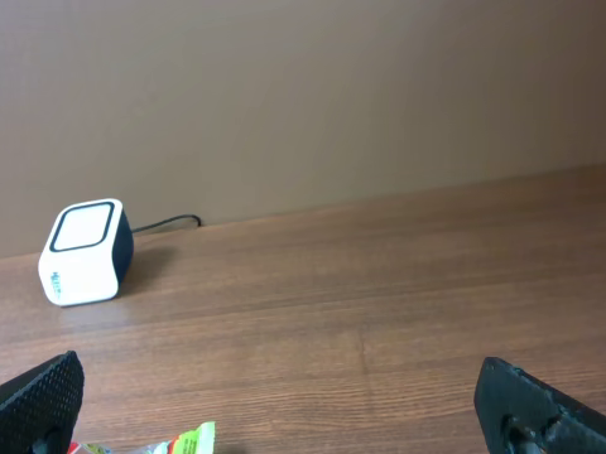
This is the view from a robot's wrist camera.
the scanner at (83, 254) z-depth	45.5 cm
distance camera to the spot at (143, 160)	57.3 cm
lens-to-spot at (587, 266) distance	41.1 cm
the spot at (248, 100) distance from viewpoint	54.6 cm
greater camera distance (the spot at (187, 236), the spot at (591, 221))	the spot at (187, 236)
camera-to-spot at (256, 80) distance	53.6 cm
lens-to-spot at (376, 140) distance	58.4 cm
